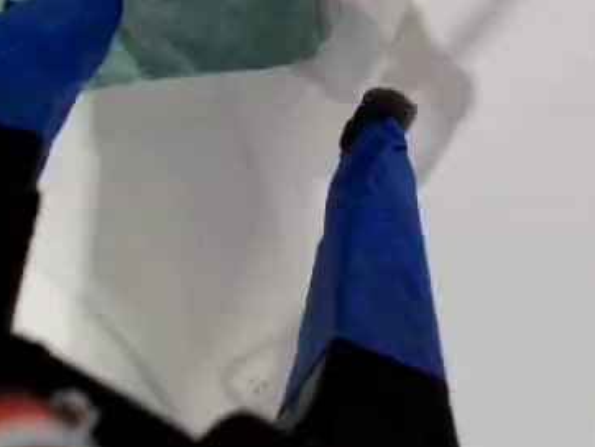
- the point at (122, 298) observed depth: 25.1 cm
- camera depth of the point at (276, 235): 22.6 cm
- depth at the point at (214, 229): 22.9 cm
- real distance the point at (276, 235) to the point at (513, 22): 8.7 cm
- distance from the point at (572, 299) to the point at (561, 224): 2.4 cm
